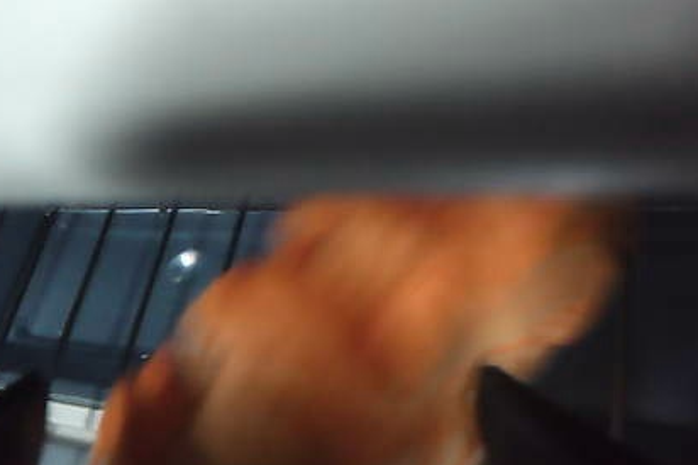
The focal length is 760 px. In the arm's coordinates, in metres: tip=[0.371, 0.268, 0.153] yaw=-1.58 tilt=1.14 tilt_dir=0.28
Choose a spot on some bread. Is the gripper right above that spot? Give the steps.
Bread: pixel (351, 382)
Spot straight below the gripper: (267, 395)
Offset right in the image: about 0.016 m
Offset up in the image: about -0.003 m
Image right, in the arm's axes = (cos(yaw), sin(yaw)) = (cos(-1.58), sin(-1.58)) = (-0.009, -1.000)
Image up, in the arm's axes = (-sin(yaw), cos(yaw)) = (1.000, -0.009)
Move = offset right * image right + offset up * image up = 0.016 * (-0.009, -1.000) + (-0.003) * (1.000, -0.009) = (-0.003, -0.016) m
Goal = tip + move = (0.371, 0.268) + (-0.003, -0.016) = (0.368, 0.252) m
Distance to move = sqrt((-0.003)^2 + (-0.016)^2) = 0.016 m
Lined up (within 0.02 m)? 0.016 < 0.02, so yes
